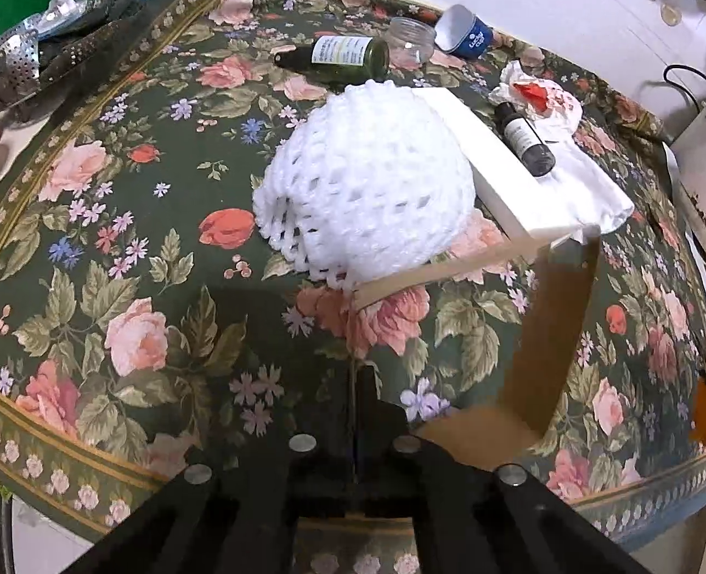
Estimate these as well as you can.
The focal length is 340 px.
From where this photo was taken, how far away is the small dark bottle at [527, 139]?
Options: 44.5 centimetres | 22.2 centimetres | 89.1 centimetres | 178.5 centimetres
22.2 centimetres
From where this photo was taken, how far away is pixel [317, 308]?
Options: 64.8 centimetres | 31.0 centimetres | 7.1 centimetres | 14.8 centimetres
14.8 centimetres
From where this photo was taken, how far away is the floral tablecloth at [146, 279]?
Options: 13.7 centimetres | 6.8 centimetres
13.7 centimetres
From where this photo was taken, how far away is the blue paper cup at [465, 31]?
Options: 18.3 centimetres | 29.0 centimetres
29.0 centimetres
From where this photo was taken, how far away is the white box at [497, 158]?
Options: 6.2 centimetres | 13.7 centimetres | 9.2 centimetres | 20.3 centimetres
20.3 centimetres
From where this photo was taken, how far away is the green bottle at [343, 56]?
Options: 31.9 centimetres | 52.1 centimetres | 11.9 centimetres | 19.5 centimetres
19.5 centimetres
